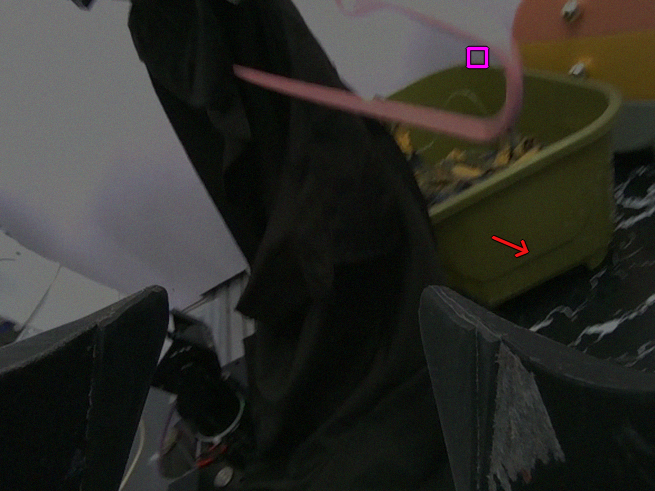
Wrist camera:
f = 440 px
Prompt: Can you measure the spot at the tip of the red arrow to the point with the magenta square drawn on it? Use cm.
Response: 41.0 cm

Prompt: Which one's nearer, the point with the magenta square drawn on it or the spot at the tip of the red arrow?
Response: the spot at the tip of the red arrow

